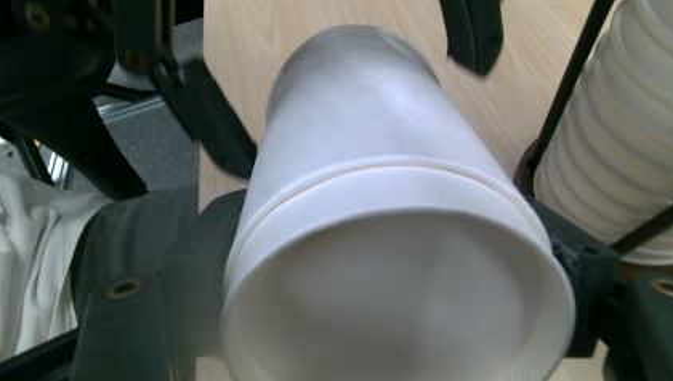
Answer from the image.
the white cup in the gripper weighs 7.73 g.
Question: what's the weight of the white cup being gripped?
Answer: it weighs 7.73 g.

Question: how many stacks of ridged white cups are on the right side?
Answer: just one stack

Question: Point (32, 226) and the cup located at (383, 239): which is further from the camera?
Answer: Point (32, 226)

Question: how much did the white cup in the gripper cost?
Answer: i can't tell the cup's price from the photo.

Question: Distance of point (632, 156) from the lens?
Answer: 5.2 inches

Question: Quick one: depth of point (170, 183)?
Answer: 42.4 inches

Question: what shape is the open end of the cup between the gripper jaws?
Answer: it's round, like a circle.

